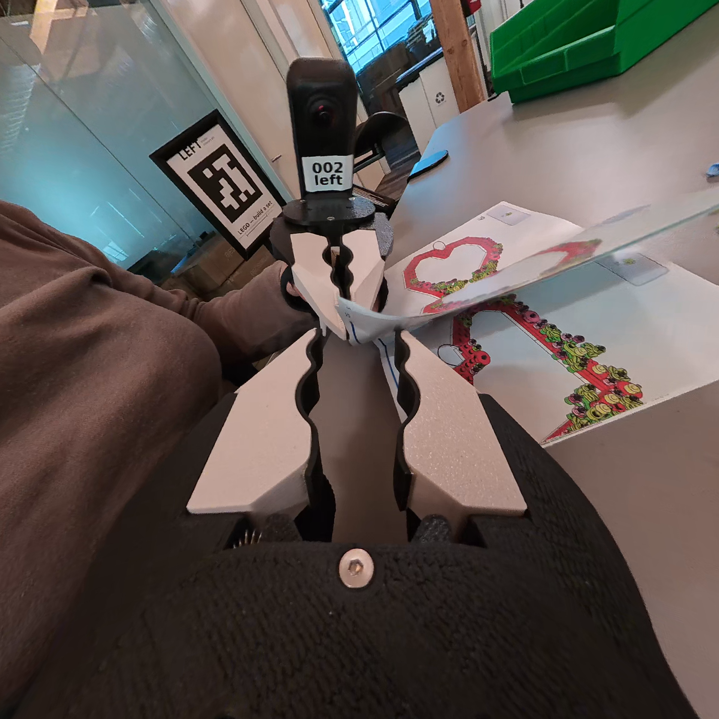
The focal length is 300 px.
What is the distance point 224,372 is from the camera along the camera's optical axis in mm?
432

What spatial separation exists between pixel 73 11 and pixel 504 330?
306.2cm

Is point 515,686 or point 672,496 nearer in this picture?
point 515,686

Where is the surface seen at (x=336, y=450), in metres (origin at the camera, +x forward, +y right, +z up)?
(0.203, -0.016, -0.061)

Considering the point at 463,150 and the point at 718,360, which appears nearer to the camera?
the point at 718,360

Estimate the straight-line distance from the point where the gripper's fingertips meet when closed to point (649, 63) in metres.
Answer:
0.513

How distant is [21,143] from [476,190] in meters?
2.427

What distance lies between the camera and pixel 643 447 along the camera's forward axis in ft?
0.398

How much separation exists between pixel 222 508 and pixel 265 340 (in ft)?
1.096

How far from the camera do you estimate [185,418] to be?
10.43 inches

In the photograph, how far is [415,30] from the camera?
3832 millimetres

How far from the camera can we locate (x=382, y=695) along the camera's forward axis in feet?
0.125

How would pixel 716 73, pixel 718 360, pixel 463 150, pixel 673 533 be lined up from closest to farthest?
pixel 673 533 → pixel 718 360 → pixel 716 73 → pixel 463 150

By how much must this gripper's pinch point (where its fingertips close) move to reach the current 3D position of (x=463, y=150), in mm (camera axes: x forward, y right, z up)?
(336, 168, 325)

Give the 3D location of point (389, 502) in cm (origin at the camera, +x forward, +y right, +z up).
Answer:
(16.0, 1.6, -7.6)

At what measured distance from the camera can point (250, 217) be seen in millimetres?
902

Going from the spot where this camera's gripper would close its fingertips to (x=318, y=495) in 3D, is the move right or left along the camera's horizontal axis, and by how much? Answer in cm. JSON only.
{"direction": "left", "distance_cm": 2.4}

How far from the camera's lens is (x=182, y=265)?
1.949 m

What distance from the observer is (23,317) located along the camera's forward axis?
211 mm

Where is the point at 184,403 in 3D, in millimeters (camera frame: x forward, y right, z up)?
(270, -157, -40)

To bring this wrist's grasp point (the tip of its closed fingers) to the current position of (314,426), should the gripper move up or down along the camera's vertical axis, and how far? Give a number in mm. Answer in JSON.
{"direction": "down", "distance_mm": 32}

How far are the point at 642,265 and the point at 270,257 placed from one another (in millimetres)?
2456

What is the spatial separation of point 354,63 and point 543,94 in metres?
4.922

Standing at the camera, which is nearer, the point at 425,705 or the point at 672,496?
the point at 425,705

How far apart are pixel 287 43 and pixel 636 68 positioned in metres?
3.377

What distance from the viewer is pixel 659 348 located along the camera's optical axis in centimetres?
14.2

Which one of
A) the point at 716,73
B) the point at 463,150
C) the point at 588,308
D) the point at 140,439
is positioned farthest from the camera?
the point at 463,150
